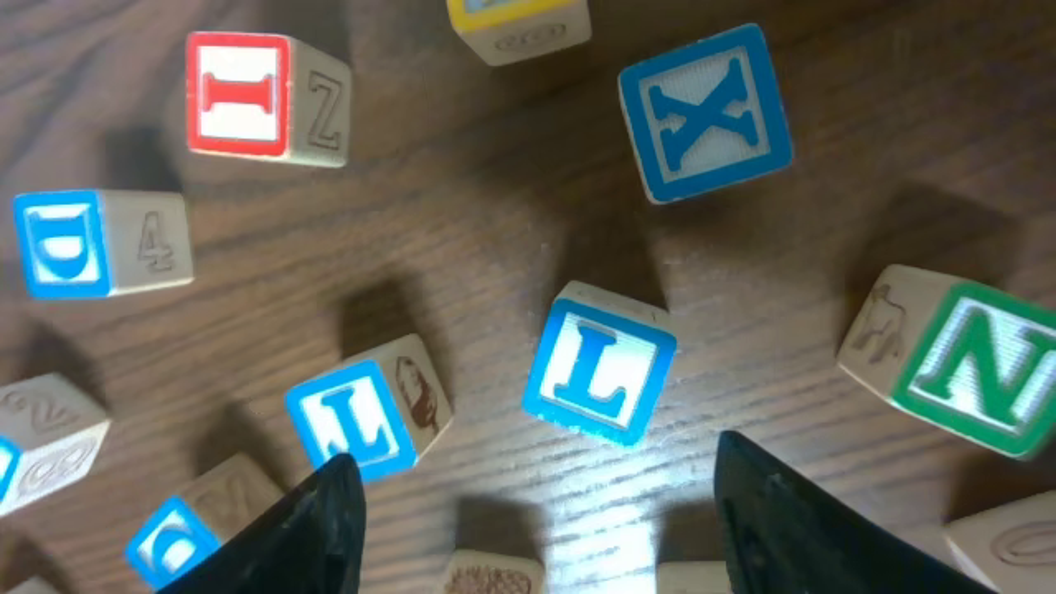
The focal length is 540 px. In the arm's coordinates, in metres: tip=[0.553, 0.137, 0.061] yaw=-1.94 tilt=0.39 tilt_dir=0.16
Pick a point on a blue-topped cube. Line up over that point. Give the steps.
Blue-topped cube: pixel (698, 93)
Going straight down, the gripper lands at: (552, 426)
Gap right in the picture ≈ 0.031 m
Gap up in the picture ≈ 0.076 m
Picture right, in the arm's axes = (cos(yaw), sin(yaw)) = (cos(-1.94), sin(-1.94)) = (-0.361, -0.933)
Picture up, in the arm's axes = (-sin(yaw), cos(yaw)) = (0.933, -0.361)
Move = gap right × picture right + gap up × picture up = 0.031 × (-0.361, -0.933) + 0.076 × (0.933, -0.361) = (0.060, -0.056) m
Target = tip + move = (0.553, 0.137) + (0.060, -0.056) = (0.613, 0.081) m
Length of the move = √(0.060² + (-0.056)²) = 0.082 m
Lined up already (within 0.02 m)? 0.082 ≥ 0.02, so no
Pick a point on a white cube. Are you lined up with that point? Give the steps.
White cube: pixel (53, 421)
Going straight down, the gripper lands at: (552, 426)
Gap right in the picture ≈ -0.173 m
Gap up in the picture ≈ -0.016 m
Picture right, in the arm's axes = (cos(yaw), sin(yaw)) = (cos(-1.94), sin(-1.94)) = (-0.361, -0.933)
Picture up, in the arm's axes = (-sin(yaw), cos(yaw)) = (0.933, -0.361)
Move = gap right × picture right + gap up × picture up = -0.173 × (-0.361, -0.933) + (-0.016) × (0.933, -0.361) = (0.048, 0.167) m
Target = tip + move = (0.553, 0.137) + (0.048, 0.167) = (0.601, 0.304) m
Length of the move = √(0.048² + 0.167²) = 0.174 m
Lined up (within 0.02 m)? 0.174 ≥ 0.02, so no
